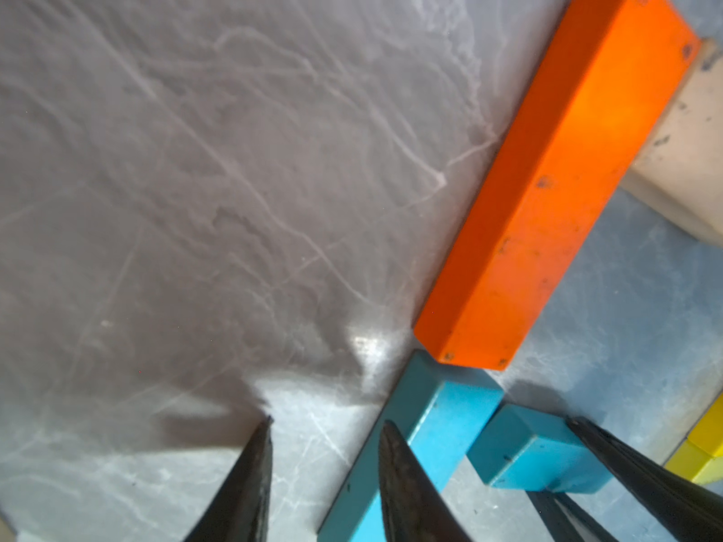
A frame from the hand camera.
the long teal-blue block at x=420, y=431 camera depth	96mm
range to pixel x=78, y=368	64mm
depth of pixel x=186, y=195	60mm
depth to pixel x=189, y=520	96mm
